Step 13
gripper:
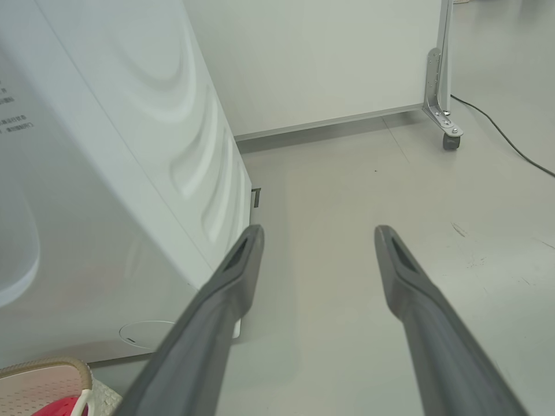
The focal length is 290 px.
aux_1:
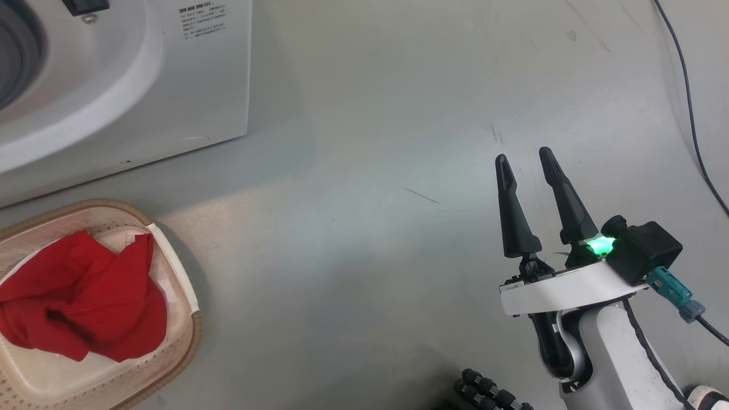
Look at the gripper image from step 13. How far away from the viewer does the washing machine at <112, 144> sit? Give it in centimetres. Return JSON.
{"answer_cm": 27.7}
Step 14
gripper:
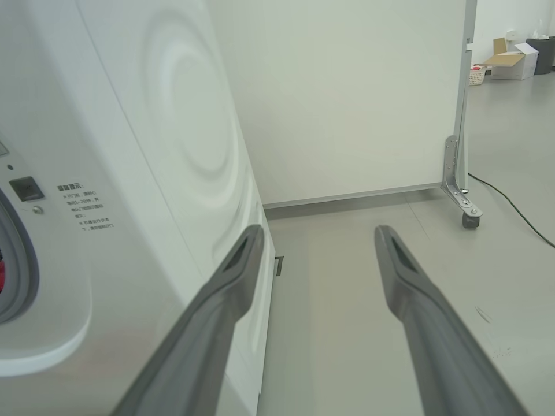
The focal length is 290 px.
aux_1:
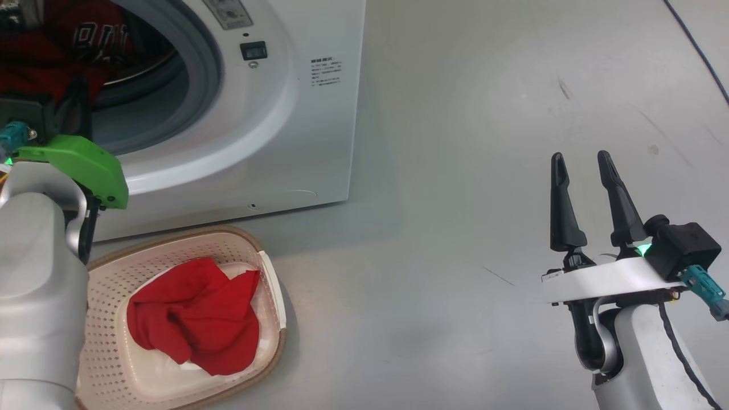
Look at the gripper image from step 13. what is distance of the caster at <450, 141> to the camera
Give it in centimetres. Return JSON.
{"answer_cm": 76.5}
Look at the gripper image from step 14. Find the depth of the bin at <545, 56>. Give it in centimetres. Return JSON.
{"answer_cm": 258.8}
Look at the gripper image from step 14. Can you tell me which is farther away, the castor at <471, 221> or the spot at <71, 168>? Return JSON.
{"answer": "castor at <471, 221>"}
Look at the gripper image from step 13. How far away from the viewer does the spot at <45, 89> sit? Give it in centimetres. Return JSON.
{"answer_cm": 21.7}
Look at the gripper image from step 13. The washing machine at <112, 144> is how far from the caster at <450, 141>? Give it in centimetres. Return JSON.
{"answer_cm": 81.0}
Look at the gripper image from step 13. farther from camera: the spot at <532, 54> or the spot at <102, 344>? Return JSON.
{"answer": "spot at <532, 54>"}
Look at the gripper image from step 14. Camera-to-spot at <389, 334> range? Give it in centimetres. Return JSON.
{"answer_cm": 55.9}
